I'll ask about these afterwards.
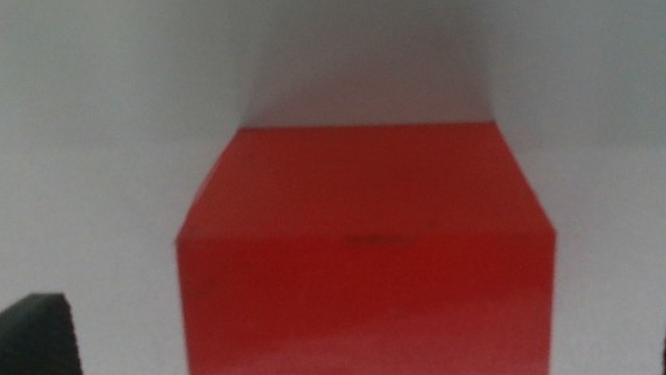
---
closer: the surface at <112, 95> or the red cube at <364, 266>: red cube at <364, 266>
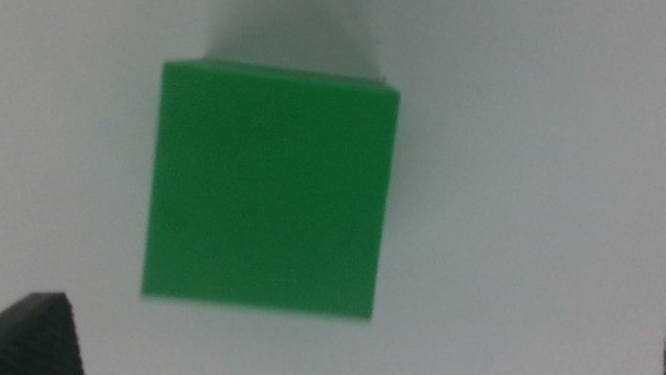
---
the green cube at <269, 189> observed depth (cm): 15.6
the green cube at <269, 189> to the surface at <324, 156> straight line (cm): 1.3
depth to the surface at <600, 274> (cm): 21.3
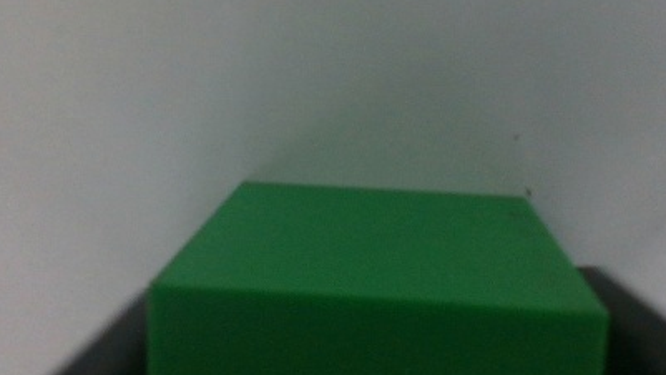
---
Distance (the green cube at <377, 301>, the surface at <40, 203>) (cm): 8.4
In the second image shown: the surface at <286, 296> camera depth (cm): 16.1
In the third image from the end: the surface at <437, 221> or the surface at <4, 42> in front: surface at <437, 221>
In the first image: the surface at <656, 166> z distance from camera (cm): 14.5
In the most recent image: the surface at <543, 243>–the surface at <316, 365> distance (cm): 4.6
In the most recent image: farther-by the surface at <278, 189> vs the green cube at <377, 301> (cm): 4.9
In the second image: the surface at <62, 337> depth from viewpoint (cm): 11.6
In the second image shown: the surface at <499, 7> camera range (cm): 20.1
